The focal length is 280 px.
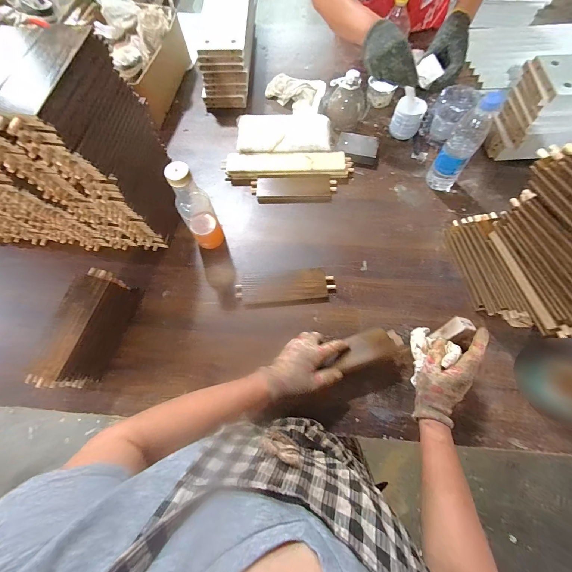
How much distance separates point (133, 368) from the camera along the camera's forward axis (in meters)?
0.528

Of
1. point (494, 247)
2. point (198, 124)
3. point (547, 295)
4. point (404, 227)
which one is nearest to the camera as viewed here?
point (547, 295)

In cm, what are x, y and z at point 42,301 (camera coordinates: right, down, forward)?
(-53.3, 3.5, 60.6)

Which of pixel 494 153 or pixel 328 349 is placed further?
pixel 494 153

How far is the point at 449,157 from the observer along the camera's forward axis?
0.594m

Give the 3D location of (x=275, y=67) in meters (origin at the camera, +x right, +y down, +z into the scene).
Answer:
(-0.031, -0.656, 0.829)

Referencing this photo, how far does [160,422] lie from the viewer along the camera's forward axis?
14.25 inches

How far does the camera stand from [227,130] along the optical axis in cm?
76.0

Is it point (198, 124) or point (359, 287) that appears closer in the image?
point (359, 287)

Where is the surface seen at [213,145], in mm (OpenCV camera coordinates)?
(-195, -376, 739)

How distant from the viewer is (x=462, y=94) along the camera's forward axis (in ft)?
2.086

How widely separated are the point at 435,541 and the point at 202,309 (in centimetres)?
50.0

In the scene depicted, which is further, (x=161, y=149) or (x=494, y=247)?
(x=161, y=149)

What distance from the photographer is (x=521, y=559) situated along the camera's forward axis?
3.373 ft

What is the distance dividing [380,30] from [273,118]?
0.276 metres

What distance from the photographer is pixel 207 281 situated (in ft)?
1.964

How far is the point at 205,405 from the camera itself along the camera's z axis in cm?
39.3

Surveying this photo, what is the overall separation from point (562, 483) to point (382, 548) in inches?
55.92

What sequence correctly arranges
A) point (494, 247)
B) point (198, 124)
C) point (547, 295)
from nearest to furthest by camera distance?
point (547, 295) < point (494, 247) < point (198, 124)

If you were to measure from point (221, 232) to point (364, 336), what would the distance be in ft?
1.255

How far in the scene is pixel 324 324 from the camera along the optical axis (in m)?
0.561

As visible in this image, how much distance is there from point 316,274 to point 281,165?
293 millimetres

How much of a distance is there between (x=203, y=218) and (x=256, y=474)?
0.453 meters
